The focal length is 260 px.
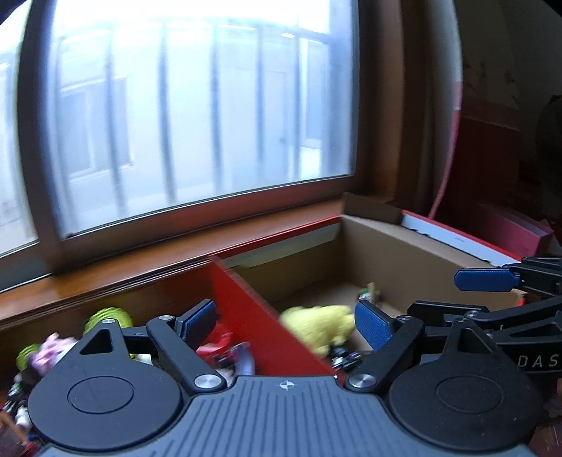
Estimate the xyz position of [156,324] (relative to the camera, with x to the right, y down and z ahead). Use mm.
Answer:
(-52, 34, 91)

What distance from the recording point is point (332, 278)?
47.7 centimetres

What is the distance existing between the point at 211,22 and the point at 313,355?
0.645 meters

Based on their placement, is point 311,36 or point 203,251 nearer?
point 203,251

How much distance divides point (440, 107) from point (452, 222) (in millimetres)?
370

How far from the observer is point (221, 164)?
1.922 feet

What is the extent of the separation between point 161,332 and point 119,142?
50.3cm

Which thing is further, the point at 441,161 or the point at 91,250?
the point at 441,161

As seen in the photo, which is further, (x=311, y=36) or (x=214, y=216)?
(x=311, y=36)

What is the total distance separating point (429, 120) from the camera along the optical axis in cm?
58.3

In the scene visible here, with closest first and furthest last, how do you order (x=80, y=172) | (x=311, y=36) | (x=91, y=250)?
(x=91, y=250), (x=80, y=172), (x=311, y=36)

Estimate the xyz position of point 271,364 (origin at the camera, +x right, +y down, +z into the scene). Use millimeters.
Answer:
(-17, 130, 254)

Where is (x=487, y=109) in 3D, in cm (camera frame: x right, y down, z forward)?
(60.0, -39.3, 54.7)

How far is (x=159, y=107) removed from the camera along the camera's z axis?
44.8cm

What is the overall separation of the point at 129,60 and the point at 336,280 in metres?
0.602

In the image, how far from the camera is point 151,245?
15.54 inches

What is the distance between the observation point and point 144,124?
17.52 inches

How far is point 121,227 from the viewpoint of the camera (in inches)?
14.31

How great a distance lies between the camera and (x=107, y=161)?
42.3 centimetres

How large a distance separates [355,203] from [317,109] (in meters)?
0.370

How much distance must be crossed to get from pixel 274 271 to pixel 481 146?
740mm

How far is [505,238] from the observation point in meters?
0.559

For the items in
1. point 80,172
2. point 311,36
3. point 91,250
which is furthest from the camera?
point 311,36
